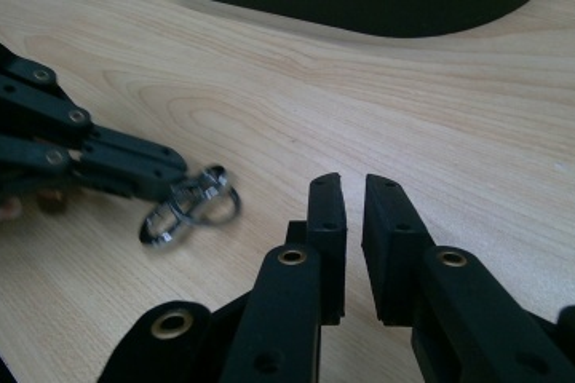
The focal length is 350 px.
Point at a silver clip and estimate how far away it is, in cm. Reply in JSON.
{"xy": [176, 214], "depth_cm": 15.1}
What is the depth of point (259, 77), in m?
0.201
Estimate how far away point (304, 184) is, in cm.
15.6
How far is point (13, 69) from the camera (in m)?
0.135
